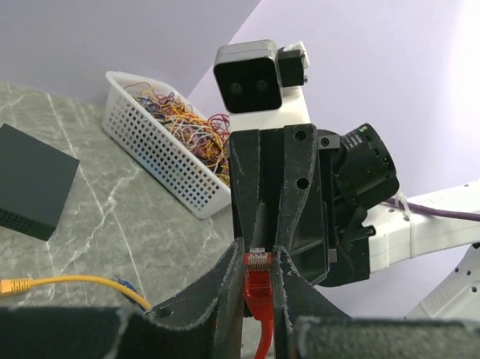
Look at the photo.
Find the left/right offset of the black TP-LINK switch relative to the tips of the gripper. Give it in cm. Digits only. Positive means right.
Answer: -29.5
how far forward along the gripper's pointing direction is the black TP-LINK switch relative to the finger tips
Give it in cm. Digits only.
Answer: 21.9
